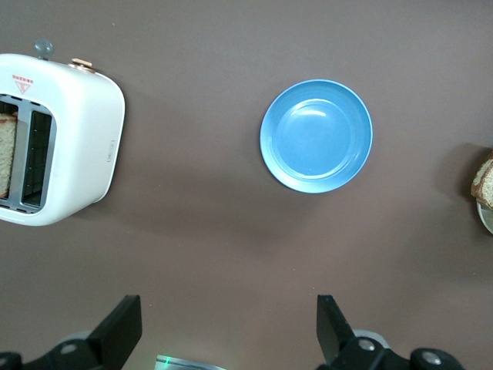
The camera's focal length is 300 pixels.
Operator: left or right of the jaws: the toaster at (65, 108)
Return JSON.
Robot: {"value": "left"}
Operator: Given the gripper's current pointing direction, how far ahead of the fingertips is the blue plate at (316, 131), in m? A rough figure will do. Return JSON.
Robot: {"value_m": 0.39}
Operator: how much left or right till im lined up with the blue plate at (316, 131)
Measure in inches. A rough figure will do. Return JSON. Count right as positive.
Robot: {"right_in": 5}
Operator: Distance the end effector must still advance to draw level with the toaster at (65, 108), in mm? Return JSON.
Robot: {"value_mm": 222}
